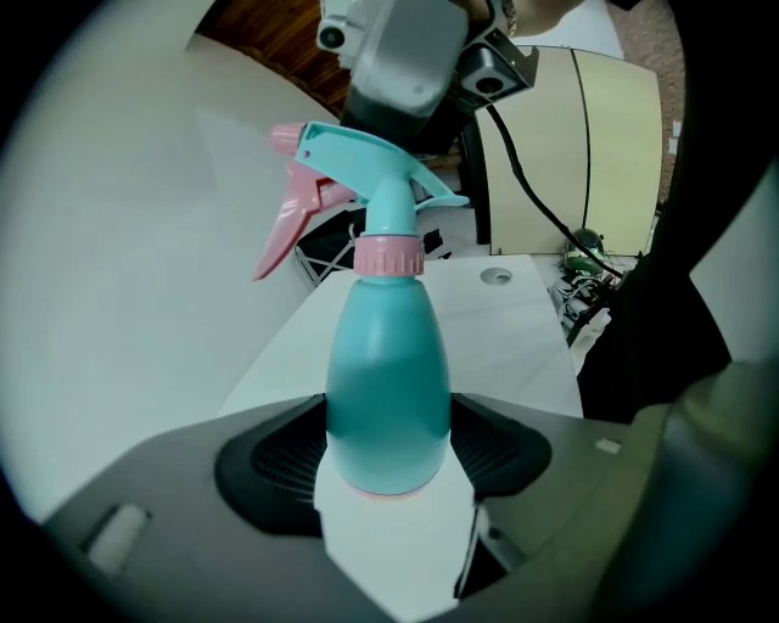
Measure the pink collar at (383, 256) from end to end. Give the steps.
True size: about 2.6 cm
Endpoints: (354, 256), (422, 256)
Size in the image = 422 - 354 = 68 px
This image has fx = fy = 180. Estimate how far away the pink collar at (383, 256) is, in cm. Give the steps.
Distance from the camera = focal length * true size / size in the image = 180 * 2.6 / 68 = 6.9 cm
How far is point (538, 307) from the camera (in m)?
0.261
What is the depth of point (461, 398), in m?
0.078
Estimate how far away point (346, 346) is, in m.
0.069
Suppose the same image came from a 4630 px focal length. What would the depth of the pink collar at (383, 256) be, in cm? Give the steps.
Distance from the camera = focal length * true size / size in the image = 4630 * 2.6 / 68 = 177.0 cm
